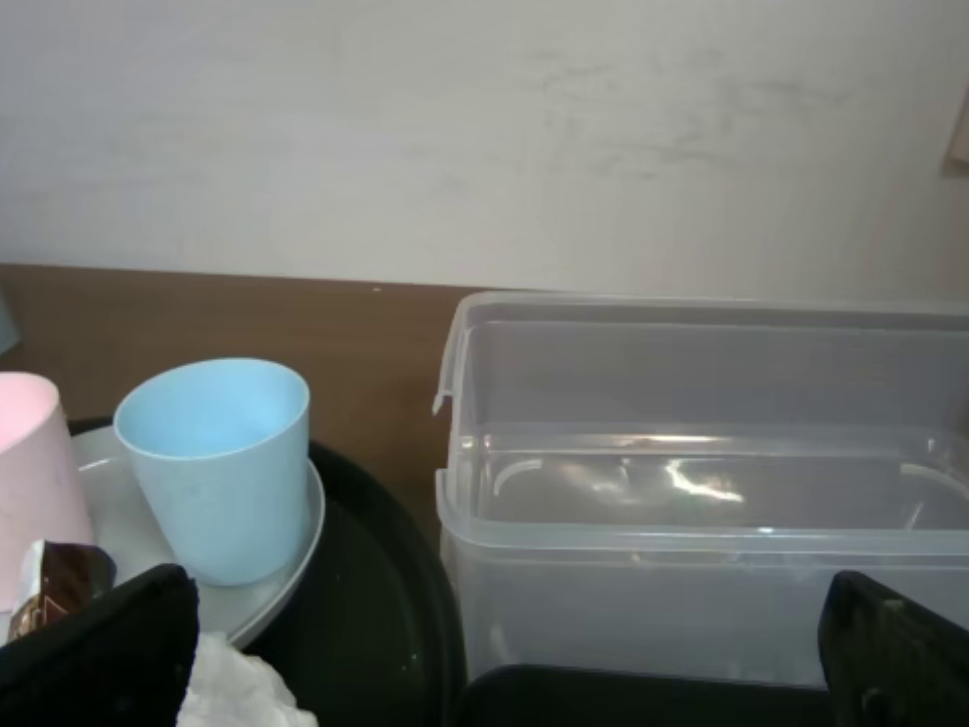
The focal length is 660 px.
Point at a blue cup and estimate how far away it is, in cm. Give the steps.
Position in the image: (212, 421)
Opposite edges: (211, 360), (211, 584)
Size in the image = 584 - 360 = 224 px
Real size ≈ 9.9 cm
Depth = focal length × real size / size in the image = 660 × 9.9 / 224 = 29.2 cm
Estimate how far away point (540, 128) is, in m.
0.555
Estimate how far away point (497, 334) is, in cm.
35.4
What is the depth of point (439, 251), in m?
0.614
